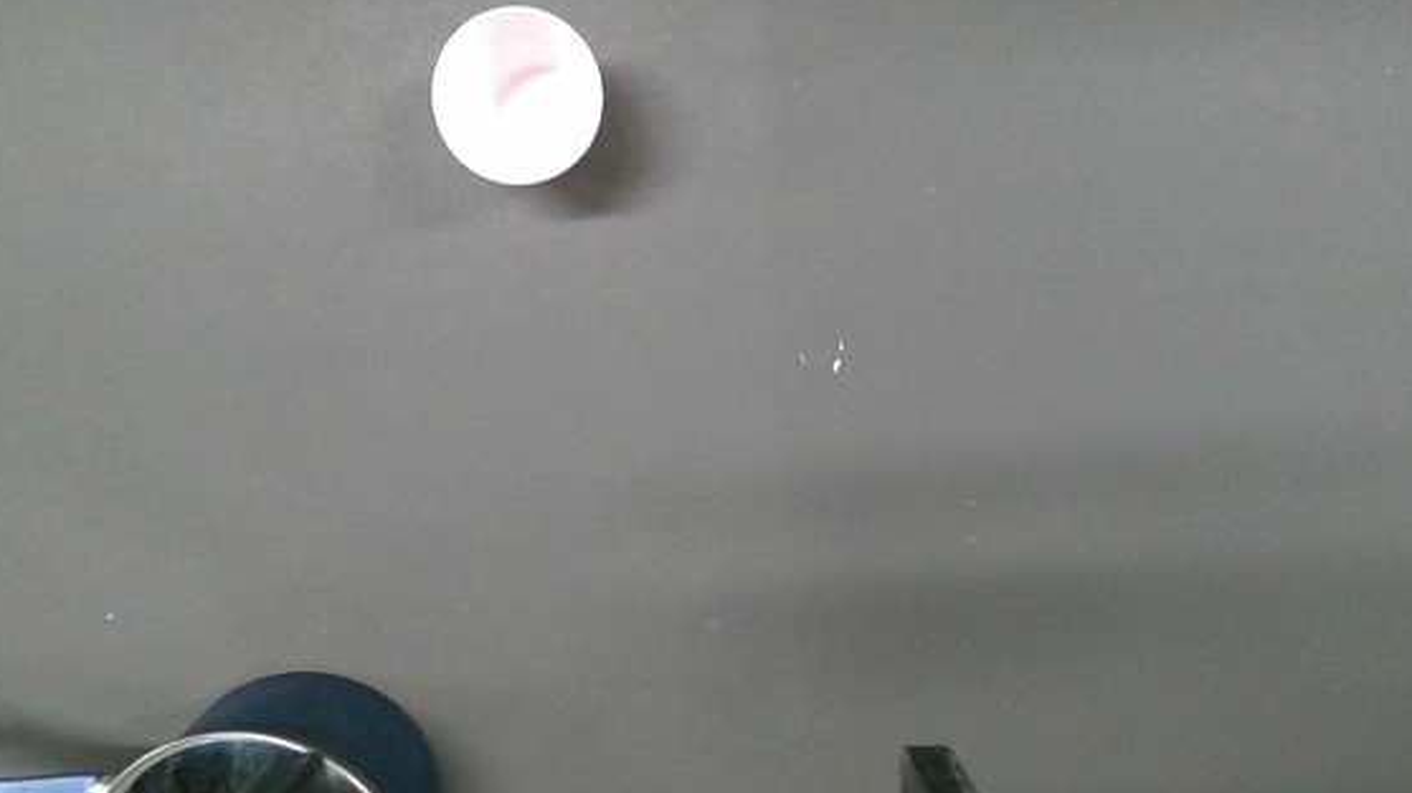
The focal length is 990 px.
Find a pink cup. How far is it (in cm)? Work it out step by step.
Location: (518, 95)
Opposite edges: (517, 6), (517, 186)
Apparent span = 186 - 6 = 180 px
Actual span ≈ 7.9 cm
Distance = focal length * actual span / apparent span = 990 * 7.9 / 180 = 43.5 cm
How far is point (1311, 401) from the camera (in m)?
0.54
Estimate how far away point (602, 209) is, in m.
0.53
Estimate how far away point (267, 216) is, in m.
0.53
